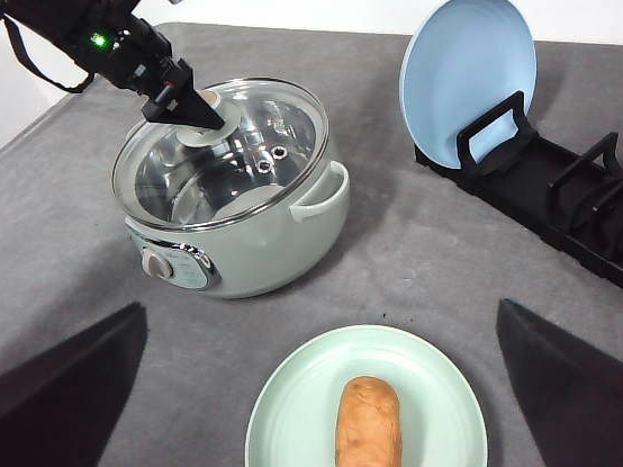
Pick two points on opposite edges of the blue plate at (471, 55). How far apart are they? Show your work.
True size ≈ 18.8 cm
Edges: (406, 122), (525, 24)
Size in the image = √((525 - 406)² + (122 - 24)²) = 154 px
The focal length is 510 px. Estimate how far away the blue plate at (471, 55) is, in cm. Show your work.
Distance from the camera = focal length · true size / size in the image = 510 · 18.8 / 154 = 62.3 cm
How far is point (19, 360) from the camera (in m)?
0.58
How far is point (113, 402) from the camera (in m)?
0.10
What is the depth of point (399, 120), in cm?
73.0
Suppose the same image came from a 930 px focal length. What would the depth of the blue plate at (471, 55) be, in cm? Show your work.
Distance from the camera = focal length · true size / size in the image = 930 · 18.8 / 154 = 113.5 cm
